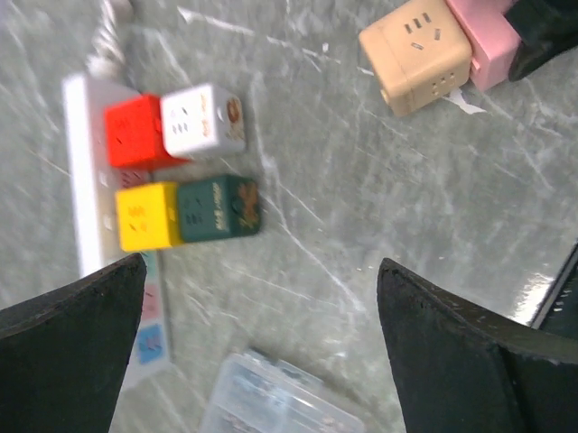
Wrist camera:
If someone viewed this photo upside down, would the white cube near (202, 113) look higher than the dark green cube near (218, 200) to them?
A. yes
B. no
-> B.
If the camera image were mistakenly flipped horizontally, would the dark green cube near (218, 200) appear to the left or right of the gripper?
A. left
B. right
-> B.
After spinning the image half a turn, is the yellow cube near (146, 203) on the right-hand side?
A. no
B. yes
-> B.
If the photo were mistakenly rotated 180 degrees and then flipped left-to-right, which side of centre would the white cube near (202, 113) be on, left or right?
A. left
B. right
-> A.
